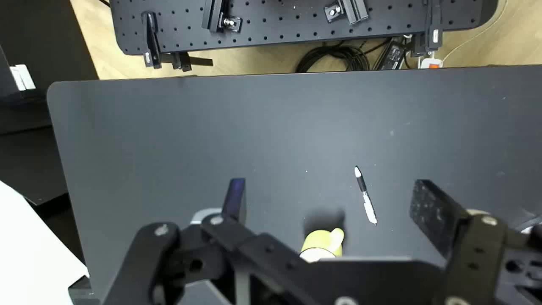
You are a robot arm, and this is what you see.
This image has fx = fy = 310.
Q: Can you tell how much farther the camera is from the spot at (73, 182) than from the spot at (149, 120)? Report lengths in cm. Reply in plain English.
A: The extra depth of the spot at (73, 182) over the spot at (149, 120) is 12.1 cm.
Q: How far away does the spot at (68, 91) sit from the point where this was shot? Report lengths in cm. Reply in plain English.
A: Looking through the camera, the spot at (68, 91) is about 78.7 cm away.
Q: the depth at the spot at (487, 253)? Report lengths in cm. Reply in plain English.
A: The spot at (487, 253) appears at a camera distance of 9.1 cm.
